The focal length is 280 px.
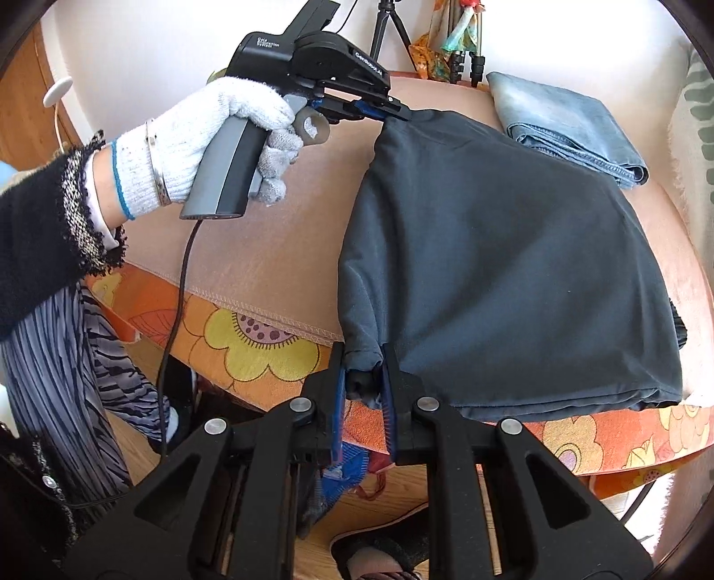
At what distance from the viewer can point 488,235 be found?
0.582 ft

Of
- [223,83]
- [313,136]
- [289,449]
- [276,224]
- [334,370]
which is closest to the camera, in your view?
[289,449]

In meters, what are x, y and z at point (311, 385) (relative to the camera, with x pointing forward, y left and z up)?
(0.090, 0.016, -0.035)

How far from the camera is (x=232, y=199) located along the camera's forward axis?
16.3 centimetres

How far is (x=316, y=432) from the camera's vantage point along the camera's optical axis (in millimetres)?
70

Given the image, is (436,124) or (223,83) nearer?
(223,83)

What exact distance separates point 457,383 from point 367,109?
240 mm

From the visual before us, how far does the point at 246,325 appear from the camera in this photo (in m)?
0.178

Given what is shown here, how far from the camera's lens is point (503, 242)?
0.172 m

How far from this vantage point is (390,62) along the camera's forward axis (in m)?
0.468

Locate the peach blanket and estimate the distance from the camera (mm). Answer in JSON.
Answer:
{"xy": [268, 250], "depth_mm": 209}

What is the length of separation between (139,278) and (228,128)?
171 millimetres

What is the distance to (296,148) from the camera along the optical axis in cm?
17.9

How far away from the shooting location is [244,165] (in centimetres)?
16.4

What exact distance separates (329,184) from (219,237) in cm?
11.2

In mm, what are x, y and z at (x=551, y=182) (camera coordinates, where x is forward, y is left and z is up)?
(190, -171, 90)

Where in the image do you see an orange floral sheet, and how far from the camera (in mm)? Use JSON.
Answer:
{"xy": [250, 348], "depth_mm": 168}

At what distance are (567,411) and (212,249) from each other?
0.295 m

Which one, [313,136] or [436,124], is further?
[436,124]
